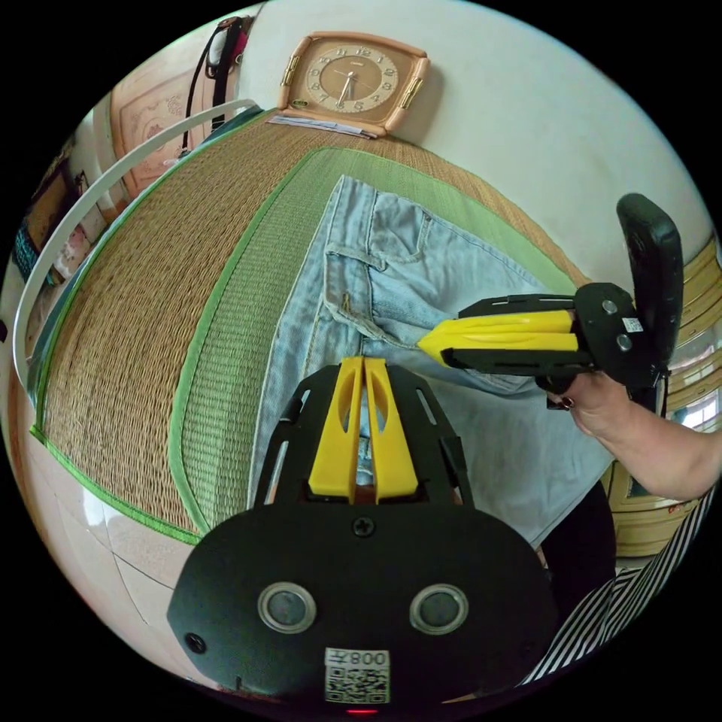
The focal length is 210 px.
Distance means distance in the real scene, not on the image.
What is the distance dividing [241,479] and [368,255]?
300mm

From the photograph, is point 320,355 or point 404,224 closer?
point 320,355

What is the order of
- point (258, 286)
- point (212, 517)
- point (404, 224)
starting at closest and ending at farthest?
point (212, 517)
point (258, 286)
point (404, 224)

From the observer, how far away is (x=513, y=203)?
66.4 cm

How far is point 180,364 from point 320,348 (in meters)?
0.16

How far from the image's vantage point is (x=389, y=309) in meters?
0.25

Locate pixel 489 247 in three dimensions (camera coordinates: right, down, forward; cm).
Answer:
(28.5, -27.2, 37.9)

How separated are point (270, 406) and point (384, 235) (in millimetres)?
283

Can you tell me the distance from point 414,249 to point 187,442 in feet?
1.27

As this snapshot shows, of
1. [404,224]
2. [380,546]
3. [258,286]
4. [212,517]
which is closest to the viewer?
[380,546]

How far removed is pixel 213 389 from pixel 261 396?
0.05 m

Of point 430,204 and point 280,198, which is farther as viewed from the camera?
point 430,204

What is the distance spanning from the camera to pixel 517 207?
665 millimetres

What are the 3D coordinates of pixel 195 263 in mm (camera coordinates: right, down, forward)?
(-223, -138, 205)

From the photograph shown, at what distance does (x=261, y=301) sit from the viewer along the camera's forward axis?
21.7cm

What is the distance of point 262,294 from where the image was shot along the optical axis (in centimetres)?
22.0

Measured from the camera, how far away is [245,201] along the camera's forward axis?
25.5 centimetres

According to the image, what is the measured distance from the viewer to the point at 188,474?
14.5 centimetres

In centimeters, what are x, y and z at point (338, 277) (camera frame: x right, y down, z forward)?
(-3.1, -10.8, 23.7)

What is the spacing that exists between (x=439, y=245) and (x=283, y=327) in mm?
302

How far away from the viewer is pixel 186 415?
6.34 inches

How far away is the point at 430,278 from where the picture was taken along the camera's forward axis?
0.29 metres
